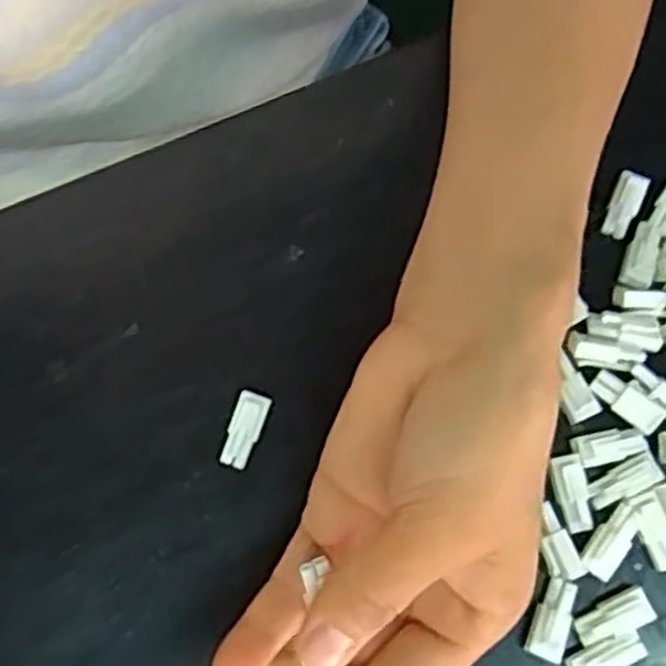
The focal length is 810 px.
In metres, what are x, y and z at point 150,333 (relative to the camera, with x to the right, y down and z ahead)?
(-0.066, 0.000, 0.291)

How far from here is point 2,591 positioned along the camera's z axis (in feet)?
0.88

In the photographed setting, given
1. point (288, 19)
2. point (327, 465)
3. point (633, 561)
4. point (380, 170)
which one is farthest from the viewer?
point (288, 19)

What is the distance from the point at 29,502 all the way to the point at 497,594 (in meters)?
0.15

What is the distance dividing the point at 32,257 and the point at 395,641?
190 mm

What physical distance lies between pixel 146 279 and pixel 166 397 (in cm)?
4.6

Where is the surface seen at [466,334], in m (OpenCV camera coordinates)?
(0.037, 0.000, 0.228)

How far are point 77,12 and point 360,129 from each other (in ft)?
0.38

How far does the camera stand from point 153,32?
318mm

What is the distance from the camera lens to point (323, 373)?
286 mm

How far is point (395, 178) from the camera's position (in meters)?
0.31

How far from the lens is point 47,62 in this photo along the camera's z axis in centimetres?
28.8

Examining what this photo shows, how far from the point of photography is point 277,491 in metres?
0.28

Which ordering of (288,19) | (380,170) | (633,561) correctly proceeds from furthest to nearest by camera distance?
(288,19), (380,170), (633,561)

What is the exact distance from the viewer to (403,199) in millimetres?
306

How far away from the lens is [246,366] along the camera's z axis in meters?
0.29

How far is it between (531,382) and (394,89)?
150 mm

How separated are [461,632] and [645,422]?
0.10 m

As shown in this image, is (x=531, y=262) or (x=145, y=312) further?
(x=145, y=312)

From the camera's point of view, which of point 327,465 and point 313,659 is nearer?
point 313,659

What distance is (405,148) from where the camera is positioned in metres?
0.31

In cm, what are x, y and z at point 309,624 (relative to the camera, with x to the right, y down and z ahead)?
(-0.6, 8.0, 22.9)
